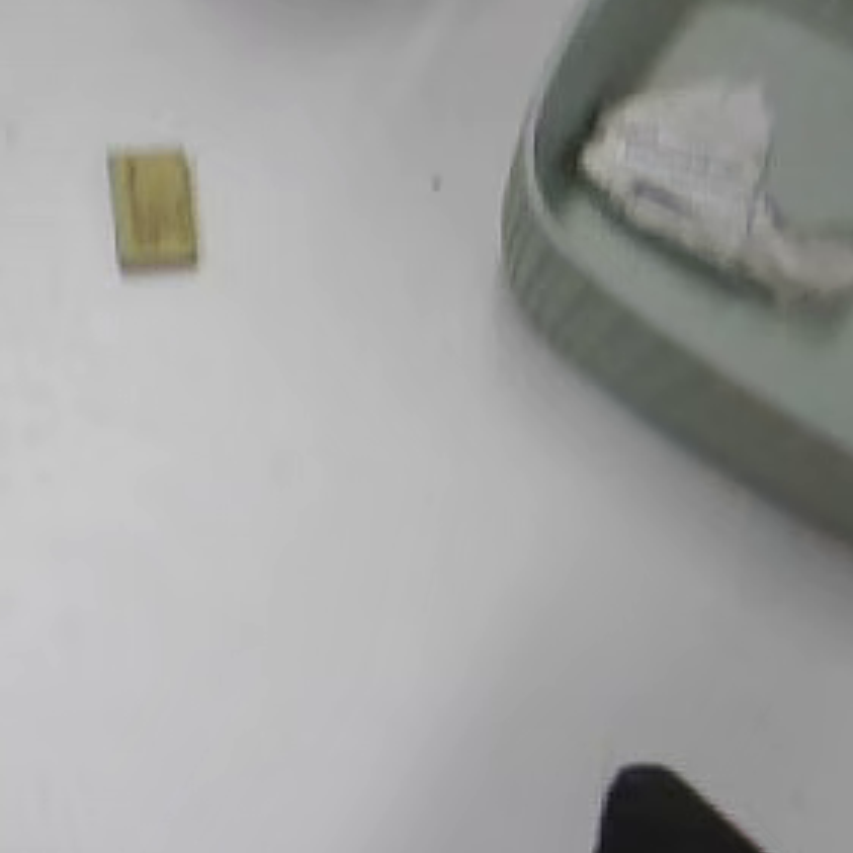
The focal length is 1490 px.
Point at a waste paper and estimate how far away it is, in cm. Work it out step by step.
Pixel: (727, 180)
Endpoints: (641, 91), (799, 303)
Size in the image = √((799 - 641)² + (303 - 91)²) = 264 px
Physical size ≈ 7.3 cm
Distance = focal length · physical size / size in the image = 1490 · 7.3 / 264 = 41.2 cm
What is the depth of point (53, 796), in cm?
40.3
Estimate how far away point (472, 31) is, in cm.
42.4
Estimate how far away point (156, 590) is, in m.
0.408
